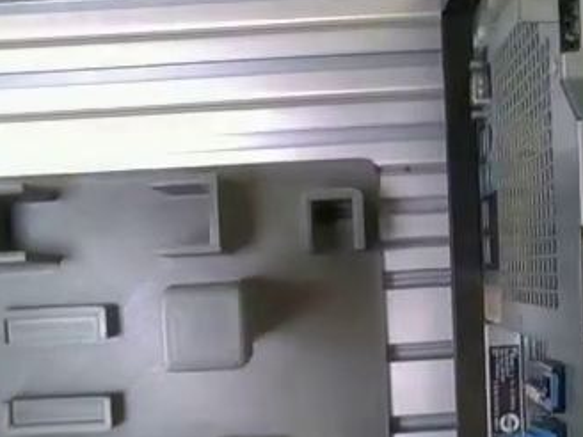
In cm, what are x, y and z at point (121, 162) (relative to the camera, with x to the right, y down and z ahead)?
(-9.1, -2.9, 39.1)

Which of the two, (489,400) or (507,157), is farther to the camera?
(489,400)

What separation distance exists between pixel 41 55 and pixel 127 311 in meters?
0.148

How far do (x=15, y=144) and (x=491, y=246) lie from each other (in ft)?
0.852

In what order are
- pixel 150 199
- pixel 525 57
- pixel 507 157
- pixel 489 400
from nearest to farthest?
pixel 525 57 < pixel 507 157 < pixel 489 400 < pixel 150 199

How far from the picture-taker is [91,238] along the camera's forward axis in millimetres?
379

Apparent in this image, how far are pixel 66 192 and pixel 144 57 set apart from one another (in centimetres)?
8.4

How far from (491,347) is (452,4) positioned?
0.175 m

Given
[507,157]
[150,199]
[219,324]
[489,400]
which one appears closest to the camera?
[219,324]

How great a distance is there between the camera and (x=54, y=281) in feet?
1.242

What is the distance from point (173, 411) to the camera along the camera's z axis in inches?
14.50

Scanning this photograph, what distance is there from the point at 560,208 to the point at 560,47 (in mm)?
52

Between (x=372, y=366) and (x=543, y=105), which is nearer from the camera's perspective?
(x=543, y=105)

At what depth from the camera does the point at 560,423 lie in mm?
221

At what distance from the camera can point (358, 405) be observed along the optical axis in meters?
0.366

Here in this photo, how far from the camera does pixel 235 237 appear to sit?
37.3 cm

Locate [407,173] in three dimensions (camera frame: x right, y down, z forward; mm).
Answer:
(63, -24, 379)

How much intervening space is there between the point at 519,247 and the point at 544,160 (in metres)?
0.049

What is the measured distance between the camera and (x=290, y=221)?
372mm

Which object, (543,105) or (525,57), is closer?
(543,105)

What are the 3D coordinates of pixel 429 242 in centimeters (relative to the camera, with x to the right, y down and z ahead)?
(7.5, 1.3, 37.6)

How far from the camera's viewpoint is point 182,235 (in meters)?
0.375

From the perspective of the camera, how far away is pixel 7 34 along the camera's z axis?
403 millimetres
